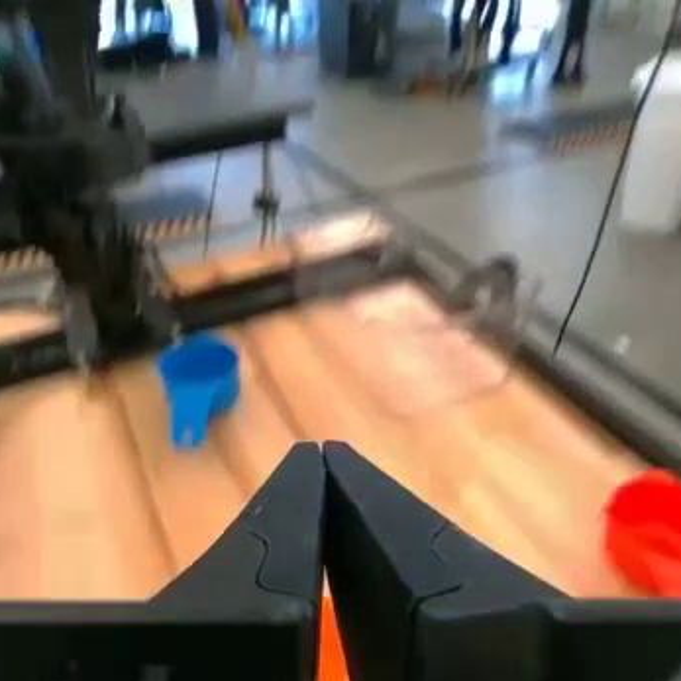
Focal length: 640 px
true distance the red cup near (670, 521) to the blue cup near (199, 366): 41.7 cm
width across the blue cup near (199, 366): 7.0 cm
